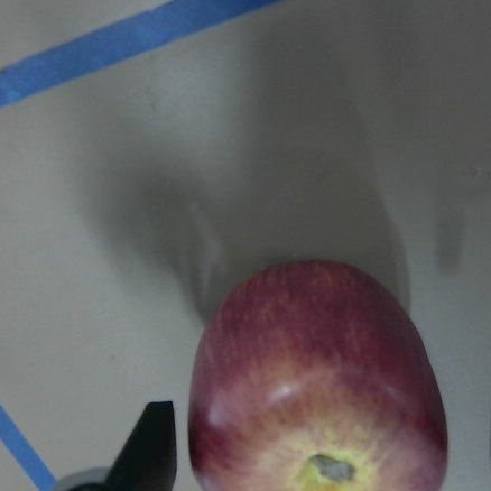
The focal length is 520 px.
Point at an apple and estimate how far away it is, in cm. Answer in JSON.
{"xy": [315, 396], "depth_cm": 12.2}
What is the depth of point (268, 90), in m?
0.151
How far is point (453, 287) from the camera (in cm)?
17.8
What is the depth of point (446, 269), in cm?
17.6
